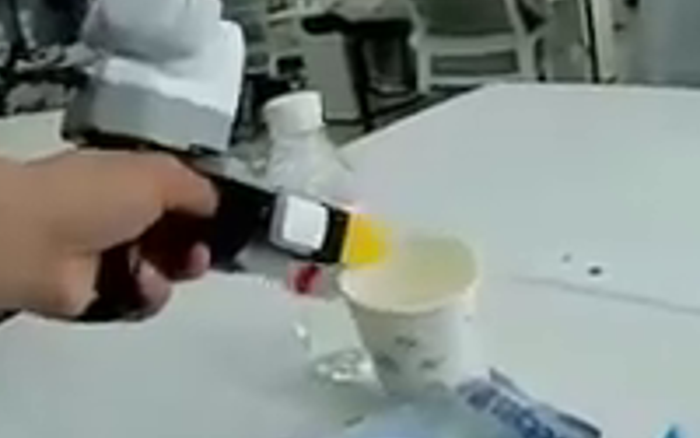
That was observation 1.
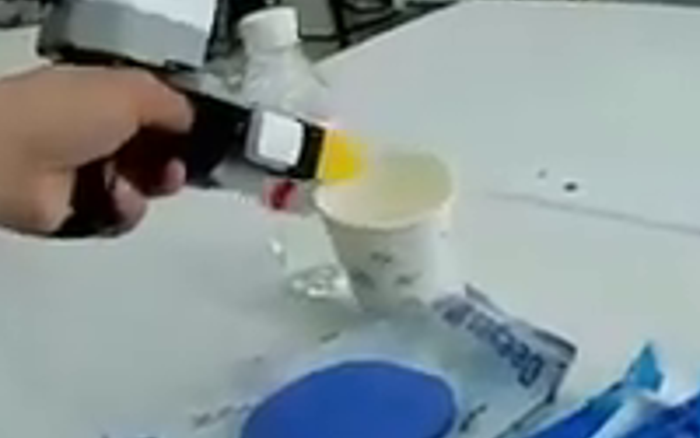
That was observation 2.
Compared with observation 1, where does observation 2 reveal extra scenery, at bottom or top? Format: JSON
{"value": "bottom"}
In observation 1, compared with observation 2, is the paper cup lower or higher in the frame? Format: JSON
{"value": "lower"}
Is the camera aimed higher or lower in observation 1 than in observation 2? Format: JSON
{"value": "higher"}
